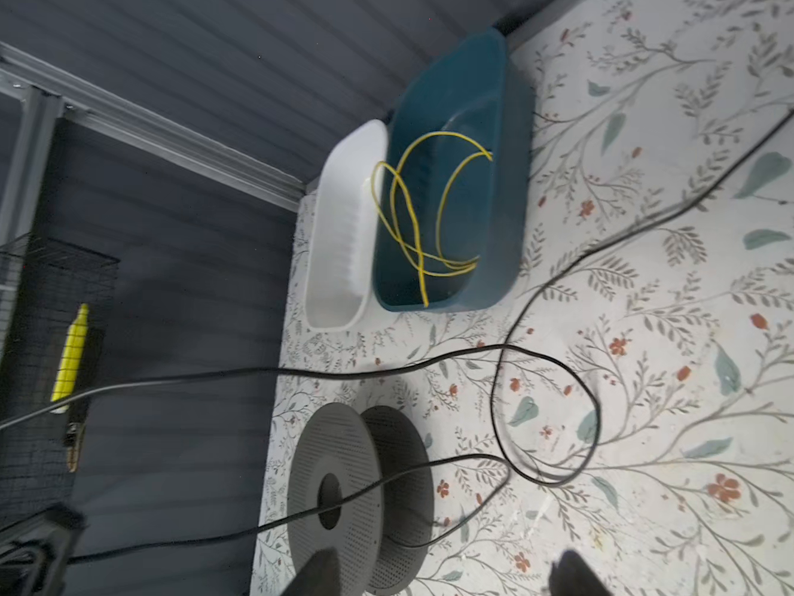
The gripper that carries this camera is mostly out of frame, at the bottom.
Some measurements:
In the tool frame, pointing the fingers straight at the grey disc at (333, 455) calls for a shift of 4.7 inches to the left and 8.3 inches down.
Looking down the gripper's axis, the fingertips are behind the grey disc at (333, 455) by 11.0 inches.
